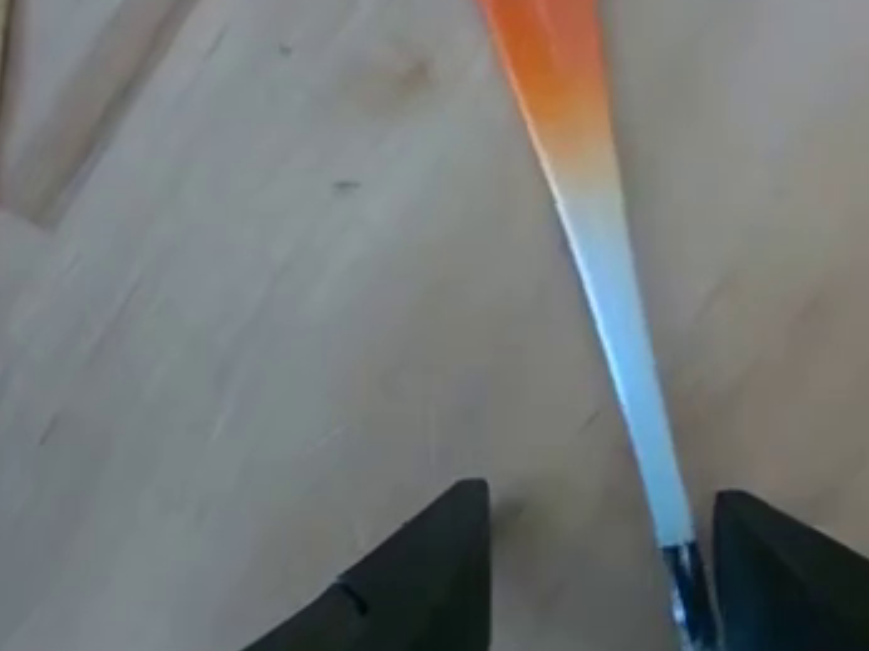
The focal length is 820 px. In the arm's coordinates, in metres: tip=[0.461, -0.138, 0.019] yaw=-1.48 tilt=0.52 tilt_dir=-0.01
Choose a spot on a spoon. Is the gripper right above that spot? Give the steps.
Spoon: pixel (568, 114)
Going straight down, the gripper lands at: (609, 524)
Offset right in the image ≈ -0.006 m
Offset up in the image ≈ 0.057 m
Image right, in the arm's axes = (cos(yaw), sin(yaw)) = (cos(-1.48), sin(-1.48)) = (0.091, -0.996)
Image up, in the arm's axes = (-sin(yaw), cos(yaw)) = (0.996, 0.091)
Move = offset right * image right + offset up * image up = -0.006 * (0.091, -0.996) + 0.057 * (0.996, 0.091) = (0.056, 0.011) m
New position = tip + move = (0.461, -0.138) + (0.056, 0.011) = (0.517, -0.127) m
Distance to move = sqrt(0.056^2 + 0.011^2) = 0.057 m
Lined up (within 0.02 m)? 0.057 >= 0.02, so no
